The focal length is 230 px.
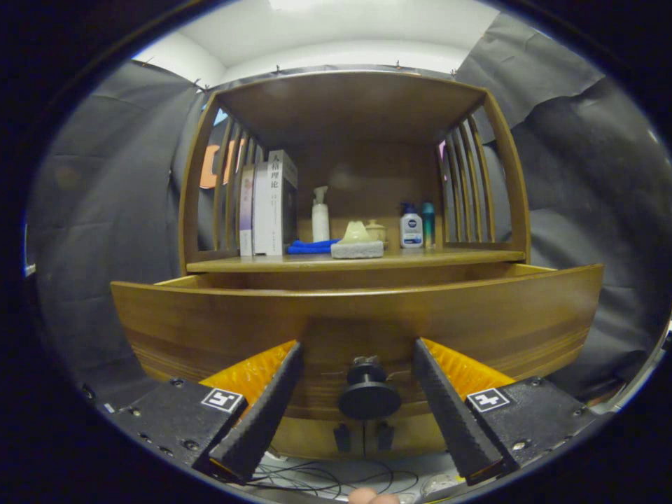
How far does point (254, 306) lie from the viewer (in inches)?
5.78

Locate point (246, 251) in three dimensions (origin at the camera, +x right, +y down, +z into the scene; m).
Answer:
(-0.202, -0.002, 0.481)

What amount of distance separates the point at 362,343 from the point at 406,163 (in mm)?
626

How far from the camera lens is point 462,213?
0.491m

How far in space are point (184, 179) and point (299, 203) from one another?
377mm

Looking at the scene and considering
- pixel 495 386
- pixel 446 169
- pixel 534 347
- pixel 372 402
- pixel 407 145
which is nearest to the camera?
pixel 495 386

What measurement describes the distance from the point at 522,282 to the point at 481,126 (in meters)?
1.114

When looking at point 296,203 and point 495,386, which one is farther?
point 296,203

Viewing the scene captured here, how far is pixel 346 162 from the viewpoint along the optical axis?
615mm

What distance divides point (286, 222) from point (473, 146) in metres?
0.499

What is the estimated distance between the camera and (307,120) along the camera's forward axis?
457 mm

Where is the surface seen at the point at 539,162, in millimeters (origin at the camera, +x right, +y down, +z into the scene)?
(809, -435, 549)

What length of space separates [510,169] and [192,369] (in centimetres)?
54.5

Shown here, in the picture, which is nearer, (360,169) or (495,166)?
(360,169)

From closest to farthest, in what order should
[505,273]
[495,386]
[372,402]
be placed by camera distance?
[495,386] < [372,402] < [505,273]

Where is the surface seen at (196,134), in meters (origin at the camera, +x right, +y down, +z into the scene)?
(-0.250, -0.231, 0.276)

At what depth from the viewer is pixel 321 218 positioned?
581 mm

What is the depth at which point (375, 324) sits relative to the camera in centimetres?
14.2

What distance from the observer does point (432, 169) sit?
60.0 cm

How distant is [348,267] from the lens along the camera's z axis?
0.275m

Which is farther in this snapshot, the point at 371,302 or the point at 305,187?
the point at 305,187

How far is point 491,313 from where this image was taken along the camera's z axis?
0.444 feet

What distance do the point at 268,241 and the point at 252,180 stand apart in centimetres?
16.7
